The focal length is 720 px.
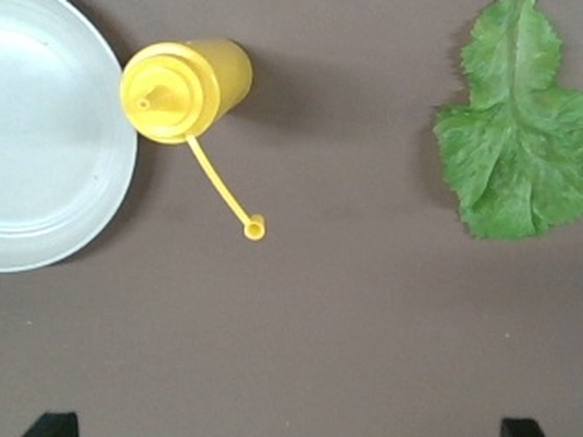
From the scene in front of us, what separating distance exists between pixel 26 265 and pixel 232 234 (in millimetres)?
138

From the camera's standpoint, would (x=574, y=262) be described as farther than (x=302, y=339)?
No

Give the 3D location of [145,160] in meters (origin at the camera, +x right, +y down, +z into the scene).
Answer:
(-0.098, -0.040, 0.494)

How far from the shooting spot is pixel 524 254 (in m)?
0.489

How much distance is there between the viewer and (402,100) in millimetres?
466

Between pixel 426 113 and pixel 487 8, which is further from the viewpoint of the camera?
pixel 426 113

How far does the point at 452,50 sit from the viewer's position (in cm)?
45.4

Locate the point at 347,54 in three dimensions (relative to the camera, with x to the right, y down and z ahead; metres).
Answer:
(0.037, -0.107, 0.461)

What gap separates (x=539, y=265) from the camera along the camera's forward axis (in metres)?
0.491

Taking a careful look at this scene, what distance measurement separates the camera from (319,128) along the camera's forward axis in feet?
1.564

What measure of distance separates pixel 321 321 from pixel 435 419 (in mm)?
115

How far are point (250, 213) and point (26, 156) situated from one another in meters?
0.155

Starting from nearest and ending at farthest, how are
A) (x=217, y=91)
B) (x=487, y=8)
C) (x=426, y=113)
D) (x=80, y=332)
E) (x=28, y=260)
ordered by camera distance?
(x=217, y=91) < (x=487, y=8) < (x=426, y=113) < (x=28, y=260) < (x=80, y=332)

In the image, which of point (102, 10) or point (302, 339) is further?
point (302, 339)

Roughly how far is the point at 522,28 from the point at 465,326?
0.211 m

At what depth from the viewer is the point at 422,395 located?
527 mm

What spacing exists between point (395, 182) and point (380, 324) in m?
0.105

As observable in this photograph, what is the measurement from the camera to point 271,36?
462mm

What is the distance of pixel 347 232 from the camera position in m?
0.496

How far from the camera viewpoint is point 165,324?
1.731ft

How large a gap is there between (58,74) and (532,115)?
30.8 cm

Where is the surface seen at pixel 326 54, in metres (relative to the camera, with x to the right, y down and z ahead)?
(0.023, -0.107, 0.462)

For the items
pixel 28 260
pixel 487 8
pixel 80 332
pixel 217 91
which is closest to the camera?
pixel 217 91
